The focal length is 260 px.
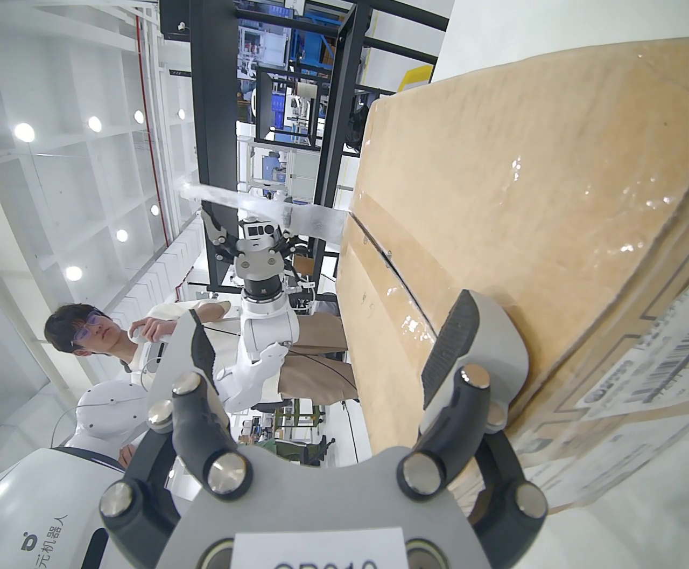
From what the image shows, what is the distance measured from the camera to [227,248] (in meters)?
0.36

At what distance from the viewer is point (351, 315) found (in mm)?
290

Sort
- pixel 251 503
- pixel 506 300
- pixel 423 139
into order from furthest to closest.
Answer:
pixel 423 139
pixel 506 300
pixel 251 503

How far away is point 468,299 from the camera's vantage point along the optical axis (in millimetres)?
93

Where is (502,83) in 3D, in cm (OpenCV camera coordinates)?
(6.8, -8.5, 9.6)

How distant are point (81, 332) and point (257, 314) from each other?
0.95 meters

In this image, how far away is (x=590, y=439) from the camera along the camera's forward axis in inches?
3.81

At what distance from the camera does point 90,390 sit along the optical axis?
481 millimetres

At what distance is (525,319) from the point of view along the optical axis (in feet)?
0.28

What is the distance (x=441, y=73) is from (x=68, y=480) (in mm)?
893

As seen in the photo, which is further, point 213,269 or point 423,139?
point 213,269

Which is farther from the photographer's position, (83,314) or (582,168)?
(83,314)

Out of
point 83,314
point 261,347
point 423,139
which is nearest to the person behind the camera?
point 423,139

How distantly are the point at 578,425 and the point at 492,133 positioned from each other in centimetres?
11.6

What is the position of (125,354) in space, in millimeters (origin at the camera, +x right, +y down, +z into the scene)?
(-828, 246, 1006)

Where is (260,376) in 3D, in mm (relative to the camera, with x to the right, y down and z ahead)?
(-141, 161, 488)

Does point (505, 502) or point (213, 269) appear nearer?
point (505, 502)

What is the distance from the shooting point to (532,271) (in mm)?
84

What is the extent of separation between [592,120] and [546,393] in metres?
0.08

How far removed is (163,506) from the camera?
0.07 metres

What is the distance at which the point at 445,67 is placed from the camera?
0.42 m

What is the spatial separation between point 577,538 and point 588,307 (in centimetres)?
25.3

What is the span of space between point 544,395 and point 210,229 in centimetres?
37.9
